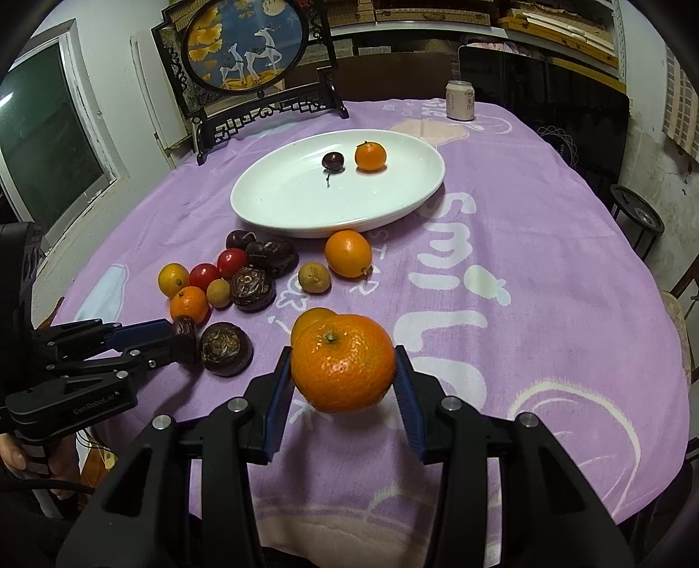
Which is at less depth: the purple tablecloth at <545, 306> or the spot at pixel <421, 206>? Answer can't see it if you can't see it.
the purple tablecloth at <545, 306>

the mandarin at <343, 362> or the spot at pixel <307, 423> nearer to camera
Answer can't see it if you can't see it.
the mandarin at <343, 362>

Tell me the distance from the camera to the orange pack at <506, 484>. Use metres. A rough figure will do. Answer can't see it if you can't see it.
can't see it

